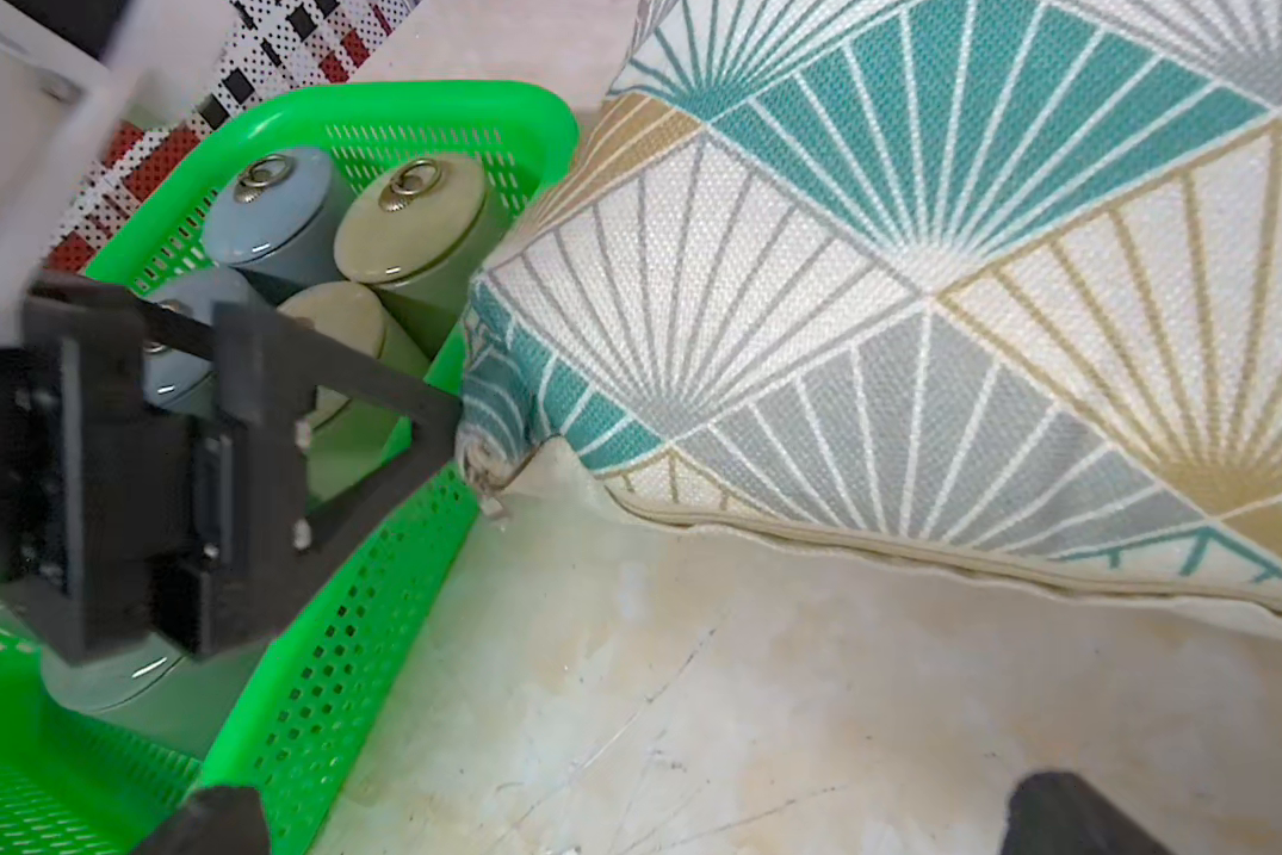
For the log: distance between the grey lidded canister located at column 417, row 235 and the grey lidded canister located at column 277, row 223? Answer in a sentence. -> The distance separating the grey lidded canister located at column 417, row 235 and the grey lidded canister located at column 277, row 223 is roughly 10.1cm.
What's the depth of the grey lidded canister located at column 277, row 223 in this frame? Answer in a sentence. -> The z-distance from the camera to the grey lidded canister located at column 277, row 223 is 40.8cm.
